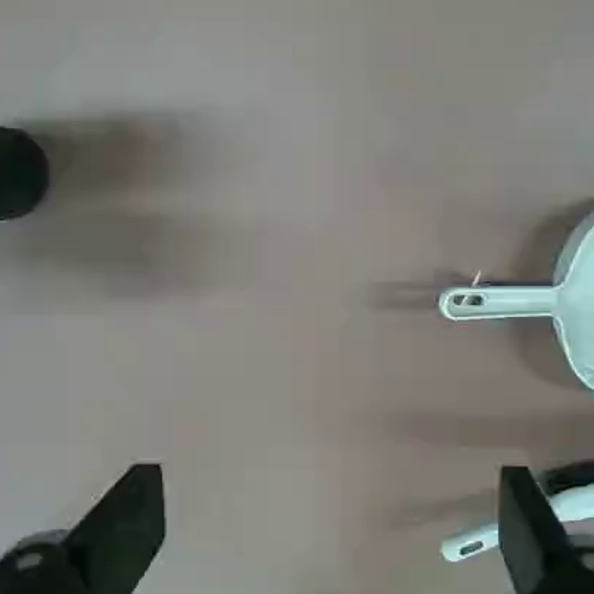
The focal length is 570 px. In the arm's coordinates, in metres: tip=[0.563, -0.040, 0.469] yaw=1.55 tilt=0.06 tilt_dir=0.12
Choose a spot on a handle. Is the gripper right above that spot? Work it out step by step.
Handle: pixel (462, 302)
Spot straight below the gripper: (360, 254)
Error right in the image ≈ 0.104 m
Error up in the image ≈ -0.045 m
Image right, in the arm's axes = (cos(yaw), sin(yaw)) = (cos(1.55), sin(1.55)) = (0.021, 1.000)
Image up, in the arm's axes = (-sin(yaw), cos(yaw)) = (-1.000, 0.021)
Move = error right × image right + error up × image up = 0.104 × (0.021, 1.000) + (-0.045) × (-1.000, 0.021) = (0.047, 0.103) m
New position = tip + move = (0.563, -0.040) + (0.047, 0.103) = (0.610, 0.063) m
Distance to move = √(0.047² + 0.103²) = 0.113 m
Lined up (within 0.02 m)? 0.113 ≥ 0.02, so no
